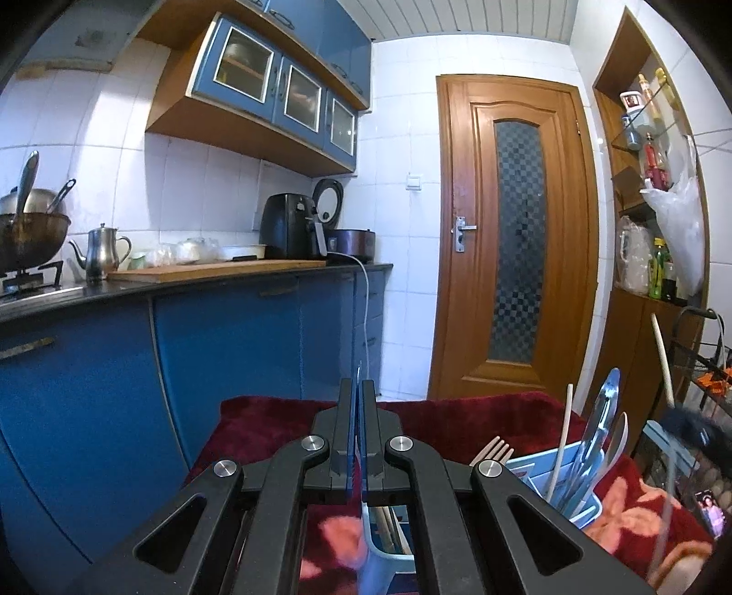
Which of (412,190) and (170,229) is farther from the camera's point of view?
(412,190)

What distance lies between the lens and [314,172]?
4.907ft

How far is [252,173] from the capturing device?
1190 mm

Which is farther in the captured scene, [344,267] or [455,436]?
[344,267]

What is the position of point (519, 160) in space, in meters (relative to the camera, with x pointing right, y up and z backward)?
(0.820, 0.777, -1.124)

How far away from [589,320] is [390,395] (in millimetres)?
1239

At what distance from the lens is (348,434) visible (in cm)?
8.5

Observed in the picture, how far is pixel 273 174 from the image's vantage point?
4.314 ft

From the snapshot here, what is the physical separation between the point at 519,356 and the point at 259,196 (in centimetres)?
156.8

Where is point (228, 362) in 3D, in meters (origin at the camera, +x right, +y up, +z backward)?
(-0.311, -0.118, -0.608)

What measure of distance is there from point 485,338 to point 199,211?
1.472 meters

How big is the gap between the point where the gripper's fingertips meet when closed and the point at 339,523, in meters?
0.185

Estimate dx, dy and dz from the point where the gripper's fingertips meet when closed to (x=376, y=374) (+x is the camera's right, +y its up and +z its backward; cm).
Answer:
(9.3, -32.1, -146.9)

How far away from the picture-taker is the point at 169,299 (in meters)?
0.450

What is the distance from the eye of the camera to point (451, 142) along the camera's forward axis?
124.3cm

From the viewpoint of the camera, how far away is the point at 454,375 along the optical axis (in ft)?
4.776

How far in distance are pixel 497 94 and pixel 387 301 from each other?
1.391m

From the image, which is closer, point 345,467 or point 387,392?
point 345,467

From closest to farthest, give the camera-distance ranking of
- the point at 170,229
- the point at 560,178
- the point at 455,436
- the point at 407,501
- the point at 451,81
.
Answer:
the point at 407,501, the point at 455,436, the point at 170,229, the point at 560,178, the point at 451,81

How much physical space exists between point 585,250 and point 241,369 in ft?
5.123

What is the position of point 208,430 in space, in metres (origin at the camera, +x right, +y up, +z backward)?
(-0.358, -0.278, -0.555)

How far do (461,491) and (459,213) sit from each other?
144.1cm

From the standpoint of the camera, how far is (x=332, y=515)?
22.0cm

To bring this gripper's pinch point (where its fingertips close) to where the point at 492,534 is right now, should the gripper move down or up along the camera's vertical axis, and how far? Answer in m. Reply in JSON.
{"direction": "down", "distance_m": 0.018}

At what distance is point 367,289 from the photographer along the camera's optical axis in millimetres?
1309

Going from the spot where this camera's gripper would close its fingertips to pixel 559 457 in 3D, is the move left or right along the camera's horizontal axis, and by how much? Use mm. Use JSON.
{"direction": "right", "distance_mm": 151}

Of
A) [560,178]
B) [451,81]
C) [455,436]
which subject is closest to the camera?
[455,436]
